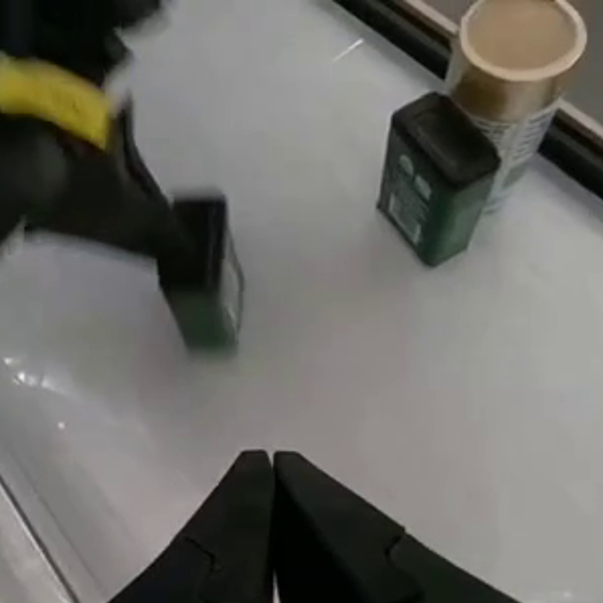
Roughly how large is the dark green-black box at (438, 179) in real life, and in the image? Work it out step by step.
True size ≈ 7.0 cm
Edges: (391, 123), (474, 223)
Size in the image = sqrt((474 - 391)^2 + (223 - 123)^2) = 130 px
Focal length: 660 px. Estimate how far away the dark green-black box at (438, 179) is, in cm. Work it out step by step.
Distance = focal length * true size / size in the image = 660 * 7.0 / 130 = 35.5 cm
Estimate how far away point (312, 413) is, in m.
0.375
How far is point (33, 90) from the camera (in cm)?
23.8
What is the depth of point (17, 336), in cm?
41.9
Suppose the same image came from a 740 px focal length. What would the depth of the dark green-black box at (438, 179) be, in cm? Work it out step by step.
Distance = focal length * true size / size in the image = 740 * 7.0 / 130 = 39.8 cm
